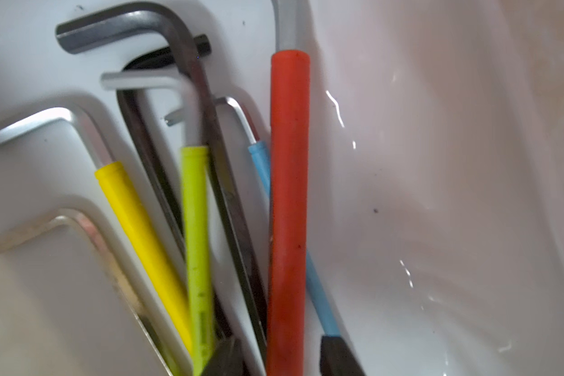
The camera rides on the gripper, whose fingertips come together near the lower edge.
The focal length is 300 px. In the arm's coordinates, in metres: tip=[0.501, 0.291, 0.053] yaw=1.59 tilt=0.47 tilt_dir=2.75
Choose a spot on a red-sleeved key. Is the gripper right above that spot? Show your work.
Red-sleeved key: at (289, 205)
Spot straight below the gripper: (270, 345)
Error right in the image ≈ 0.007 m
Error up in the image ≈ 0.046 m
Image right, in the arm's axes = (cos(yaw), sin(yaw)) = (cos(1.59), sin(1.59)) = (-0.019, 1.000)
Image up, in the arm's axes = (-sin(yaw), cos(yaw)) = (-1.000, -0.019)
Move = error right × image right + error up × image up = 0.007 × (-0.019, 1.000) + 0.046 × (-1.000, -0.019) = (-0.046, 0.006) m
New position = tip + move = (0.501, 0.291) + (-0.046, 0.006) = (0.455, 0.297) m
Distance to move = √((-0.046)² + 0.006²) = 0.046 m
Lined up (within 0.02 m)? 0.046 ≥ 0.02, so no
